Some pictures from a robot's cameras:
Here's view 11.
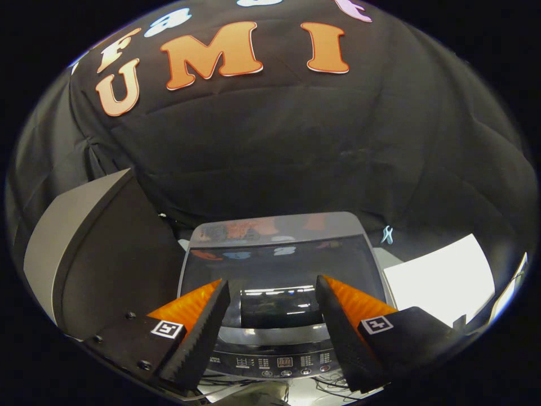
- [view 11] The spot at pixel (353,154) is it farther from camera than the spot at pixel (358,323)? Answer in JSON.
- {"answer": true}
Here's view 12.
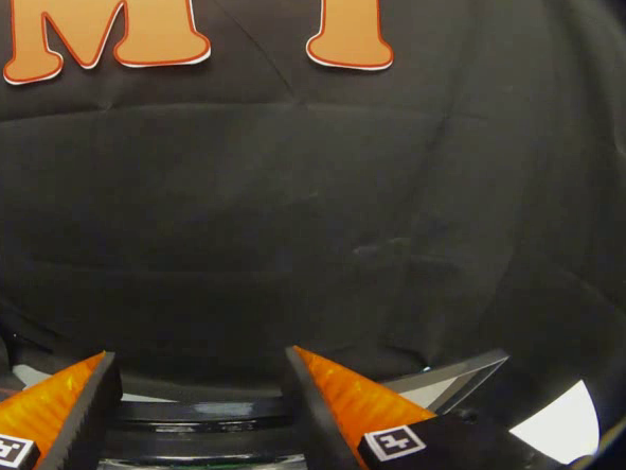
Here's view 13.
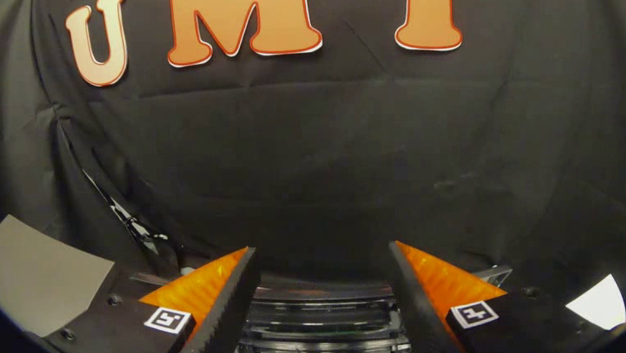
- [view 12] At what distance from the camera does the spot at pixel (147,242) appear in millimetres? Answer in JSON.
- {"answer_mm": 609}
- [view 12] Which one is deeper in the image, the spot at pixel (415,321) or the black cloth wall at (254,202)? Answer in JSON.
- {"answer": "spot at pixel (415,321)"}
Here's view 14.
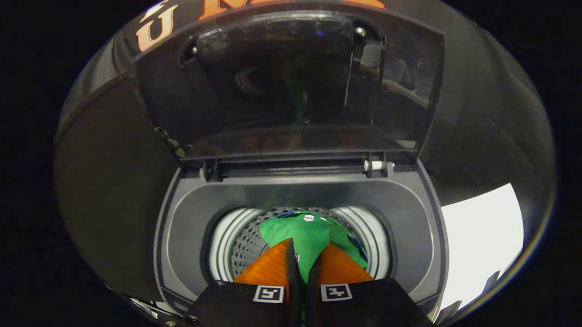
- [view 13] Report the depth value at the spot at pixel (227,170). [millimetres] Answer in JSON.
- {"answer_mm": 721}
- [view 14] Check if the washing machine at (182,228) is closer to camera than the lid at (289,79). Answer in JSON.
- {"answer": false}
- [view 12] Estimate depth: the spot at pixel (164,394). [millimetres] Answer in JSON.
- {"answer_mm": 930}
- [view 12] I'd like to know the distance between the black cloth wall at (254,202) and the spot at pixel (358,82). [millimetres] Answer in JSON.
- {"answer_mm": 313}
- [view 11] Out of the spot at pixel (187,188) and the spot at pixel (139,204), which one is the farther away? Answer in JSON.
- {"answer": "spot at pixel (187,188)"}
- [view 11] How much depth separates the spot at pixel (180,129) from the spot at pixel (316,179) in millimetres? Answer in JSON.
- {"answer_mm": 186}
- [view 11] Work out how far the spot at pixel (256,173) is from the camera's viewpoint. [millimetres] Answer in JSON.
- {"answer_mm": 800}
